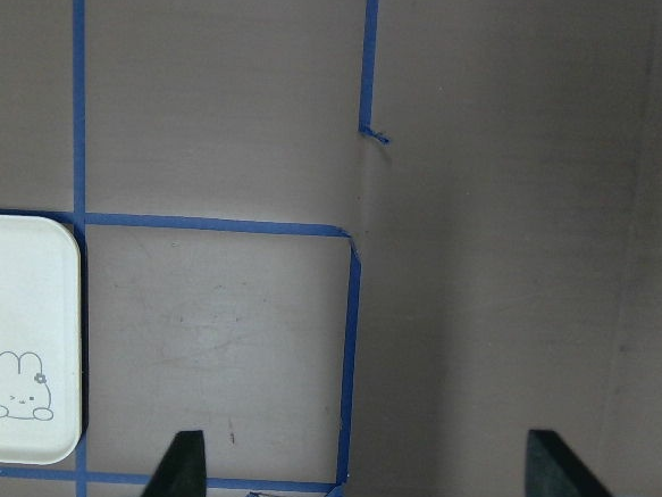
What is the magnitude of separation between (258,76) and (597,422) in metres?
0.431

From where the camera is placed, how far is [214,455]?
0.482 meters

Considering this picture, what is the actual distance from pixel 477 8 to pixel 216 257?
0.302 m

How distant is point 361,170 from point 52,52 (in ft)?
0.896

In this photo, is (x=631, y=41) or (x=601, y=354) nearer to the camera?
(x=631, y=41)

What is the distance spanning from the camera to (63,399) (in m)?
0.471

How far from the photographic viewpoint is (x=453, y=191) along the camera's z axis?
453 mm

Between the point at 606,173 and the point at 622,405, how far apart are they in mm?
211

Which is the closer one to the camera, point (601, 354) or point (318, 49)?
point (318, 49)

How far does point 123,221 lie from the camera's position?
0.453 m

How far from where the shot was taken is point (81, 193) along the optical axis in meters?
0.450

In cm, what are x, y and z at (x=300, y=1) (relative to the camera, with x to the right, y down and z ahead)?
(-2.5, -20.1, 43.1)

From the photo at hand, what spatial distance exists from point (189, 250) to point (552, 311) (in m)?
0.324

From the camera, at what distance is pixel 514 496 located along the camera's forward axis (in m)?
0.490

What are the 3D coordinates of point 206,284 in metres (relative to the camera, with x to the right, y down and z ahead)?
(-0.109, 0.032, 0.461)

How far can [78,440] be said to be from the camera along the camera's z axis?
47.6 centimetres

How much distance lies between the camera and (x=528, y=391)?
0.477 m

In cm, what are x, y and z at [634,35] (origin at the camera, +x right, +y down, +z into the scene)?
(25.2, -17.7, 43.8)

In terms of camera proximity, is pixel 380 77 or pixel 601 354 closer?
pixel 380 77

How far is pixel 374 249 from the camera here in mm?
458

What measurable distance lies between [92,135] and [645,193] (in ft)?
1.558
